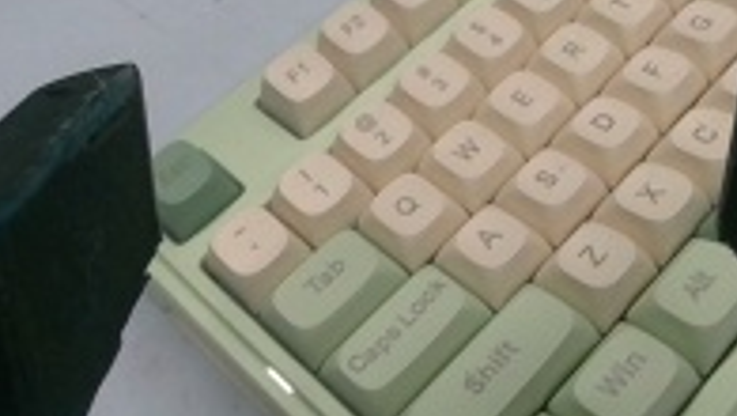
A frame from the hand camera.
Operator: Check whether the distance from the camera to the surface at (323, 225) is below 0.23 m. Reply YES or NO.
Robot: YES
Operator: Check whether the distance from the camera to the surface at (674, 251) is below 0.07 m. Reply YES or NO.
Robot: NO
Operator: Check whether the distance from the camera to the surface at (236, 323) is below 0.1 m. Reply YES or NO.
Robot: NO
